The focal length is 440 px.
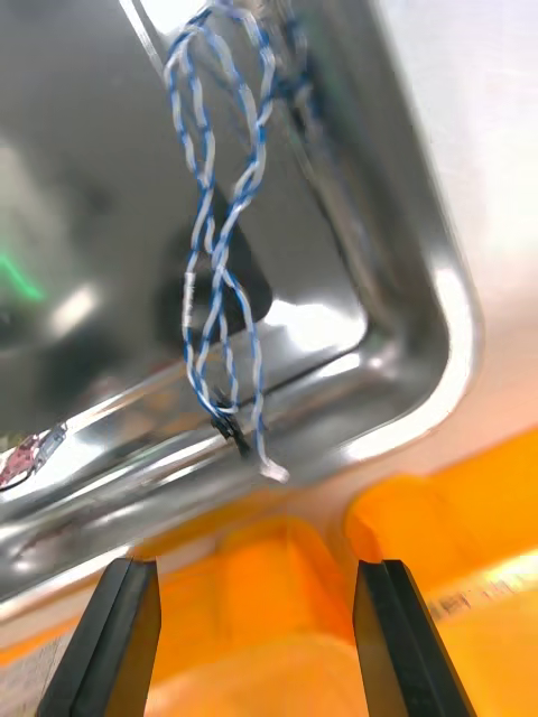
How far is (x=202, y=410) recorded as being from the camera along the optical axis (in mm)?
183

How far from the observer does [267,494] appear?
16.5cm

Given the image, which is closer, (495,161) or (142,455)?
(495,161)

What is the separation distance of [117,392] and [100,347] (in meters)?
0.020

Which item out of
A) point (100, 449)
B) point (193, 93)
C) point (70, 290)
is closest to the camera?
point (193, 93)

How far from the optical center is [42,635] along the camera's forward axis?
0.717ft

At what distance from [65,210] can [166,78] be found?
0.055 m

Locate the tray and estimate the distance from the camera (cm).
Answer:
(454, 336), 14.7 cm

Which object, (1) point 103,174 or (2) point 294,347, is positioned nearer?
(1) point 103,174

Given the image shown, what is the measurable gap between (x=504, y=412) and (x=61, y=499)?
0.200 meters

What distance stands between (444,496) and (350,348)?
0.246 ft

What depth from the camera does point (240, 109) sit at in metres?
0.145

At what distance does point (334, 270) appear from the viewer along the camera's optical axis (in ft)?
0.542

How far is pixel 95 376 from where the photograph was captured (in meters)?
0.176

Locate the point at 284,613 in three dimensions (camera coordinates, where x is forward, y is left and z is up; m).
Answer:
(0.153, -0.009, -0.089)

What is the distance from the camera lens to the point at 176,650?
0.514ft

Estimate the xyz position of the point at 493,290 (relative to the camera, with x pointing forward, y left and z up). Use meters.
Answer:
(0.173, -0.092, 0.027)

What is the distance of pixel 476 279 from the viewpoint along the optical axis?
6.74 inches
